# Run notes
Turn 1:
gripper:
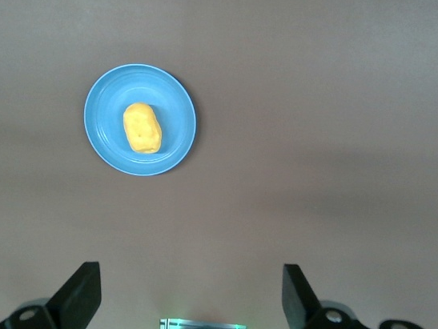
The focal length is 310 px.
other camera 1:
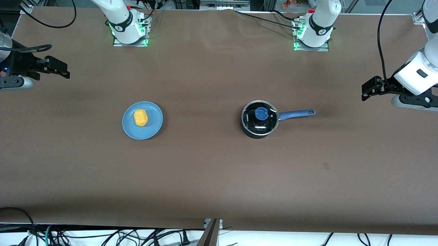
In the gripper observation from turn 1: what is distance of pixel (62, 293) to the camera Around 12.0cm
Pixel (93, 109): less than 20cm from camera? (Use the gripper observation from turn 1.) No
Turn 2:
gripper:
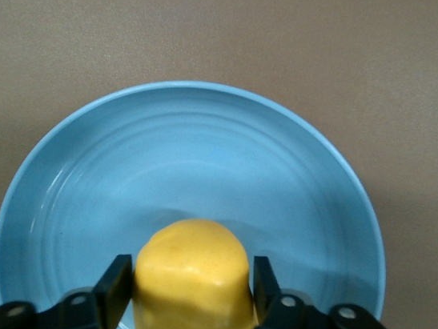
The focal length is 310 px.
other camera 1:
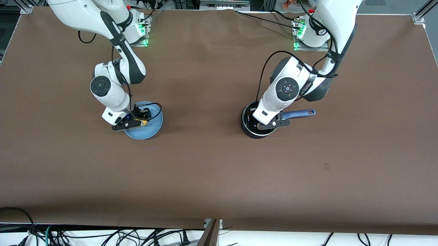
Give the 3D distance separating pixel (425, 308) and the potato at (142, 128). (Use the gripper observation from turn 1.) Around 70.2cm
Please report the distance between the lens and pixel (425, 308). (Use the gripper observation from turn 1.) Around 67.5cm
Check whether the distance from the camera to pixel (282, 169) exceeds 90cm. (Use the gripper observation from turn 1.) No
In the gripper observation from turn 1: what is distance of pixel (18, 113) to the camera Around 56.5cm
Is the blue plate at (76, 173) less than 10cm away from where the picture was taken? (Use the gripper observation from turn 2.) No
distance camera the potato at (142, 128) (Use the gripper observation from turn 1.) Around 51.8cm
